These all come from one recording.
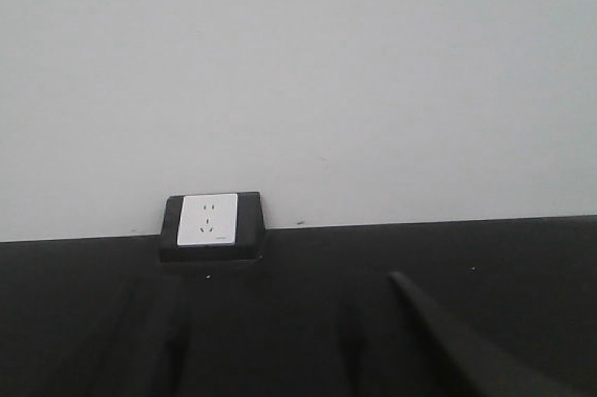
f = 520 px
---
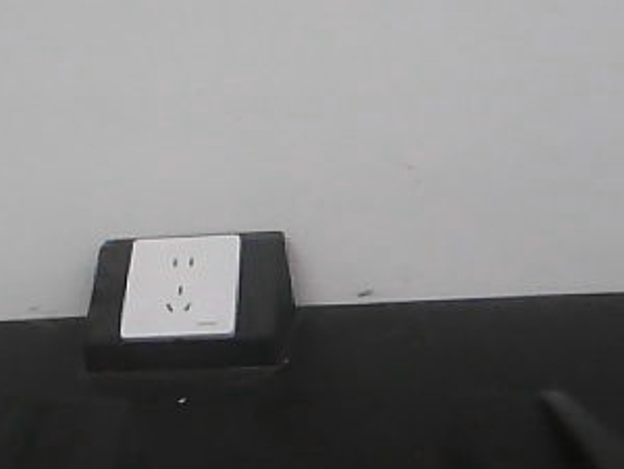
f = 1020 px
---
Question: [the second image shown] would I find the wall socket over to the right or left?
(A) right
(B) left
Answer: B

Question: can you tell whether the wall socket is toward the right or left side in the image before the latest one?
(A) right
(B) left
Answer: B

